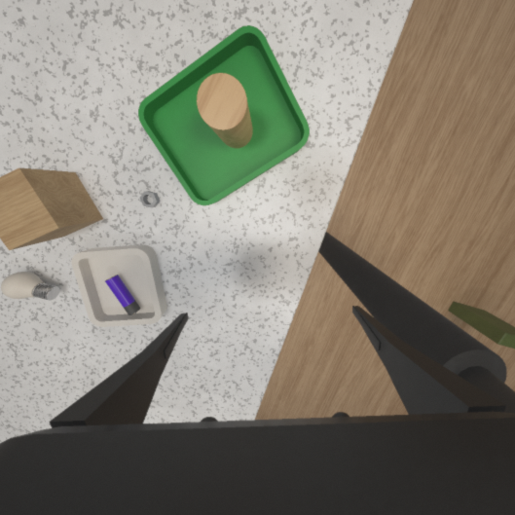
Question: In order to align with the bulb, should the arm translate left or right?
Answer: Left

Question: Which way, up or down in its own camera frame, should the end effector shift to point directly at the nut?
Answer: Up

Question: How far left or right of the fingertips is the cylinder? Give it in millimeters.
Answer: Left 30 millimeters

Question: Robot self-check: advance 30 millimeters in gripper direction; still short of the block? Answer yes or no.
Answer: Yes

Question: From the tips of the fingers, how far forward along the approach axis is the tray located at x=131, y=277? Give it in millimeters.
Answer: Roughly 115 millimeters

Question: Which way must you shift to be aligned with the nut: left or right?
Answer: Left

